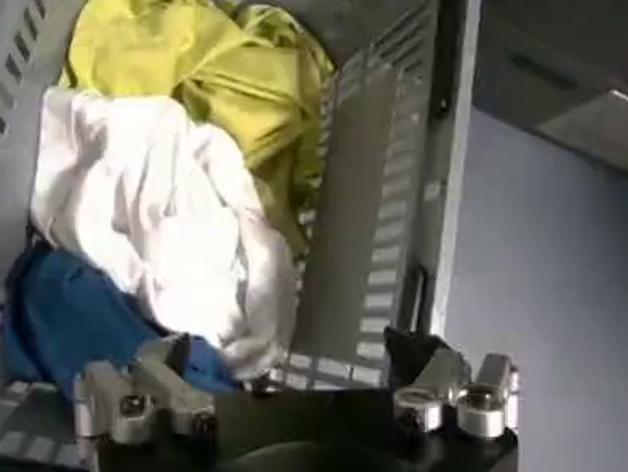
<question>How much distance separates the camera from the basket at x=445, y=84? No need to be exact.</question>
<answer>Roughly 17 inches</answer>
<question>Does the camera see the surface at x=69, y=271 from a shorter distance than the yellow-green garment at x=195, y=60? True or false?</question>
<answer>True</answer>
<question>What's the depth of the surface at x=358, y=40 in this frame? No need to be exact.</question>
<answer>Roughly 23 inches</answer>
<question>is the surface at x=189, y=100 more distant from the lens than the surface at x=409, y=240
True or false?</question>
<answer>True</answer>
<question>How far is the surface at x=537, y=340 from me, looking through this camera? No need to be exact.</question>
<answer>Roughly 29 inches</answer>
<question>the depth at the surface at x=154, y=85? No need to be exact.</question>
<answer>Roughly 21 inches</answer>
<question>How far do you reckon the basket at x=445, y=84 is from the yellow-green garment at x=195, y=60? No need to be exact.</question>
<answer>Roughly 10 inches</answer>
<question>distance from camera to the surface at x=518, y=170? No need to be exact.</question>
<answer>Roughly 30 inches</answer>
